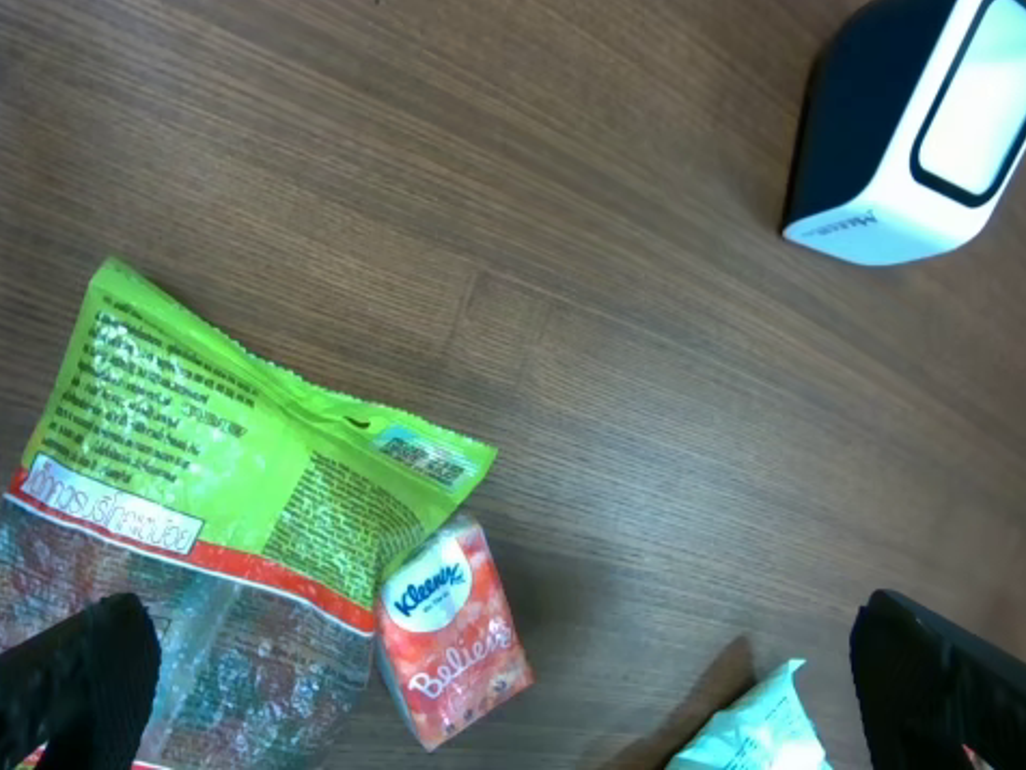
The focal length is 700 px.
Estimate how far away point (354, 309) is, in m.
0.262
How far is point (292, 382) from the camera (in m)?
0.216
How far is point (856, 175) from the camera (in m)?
0.316
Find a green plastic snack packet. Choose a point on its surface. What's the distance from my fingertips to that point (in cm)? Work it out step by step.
Where the fingertips would meet: pixel (501, 630), depth ≈ 9.5 cm
Green plastic snack packet: pixel (227, 490), depth ≈ 20.9 cm
Ahead = object depth - fingertip depth = 20.9 - 9.5 = 11.4 cm
Right of the fingertips ≈ -8.3 cm
Down from the fingertips ≈ -0.2 cm
Distance = √(ahead² + right² + down²) = √(11.4² + (-8.3)² + (-0.2)²) = 14.1 cm
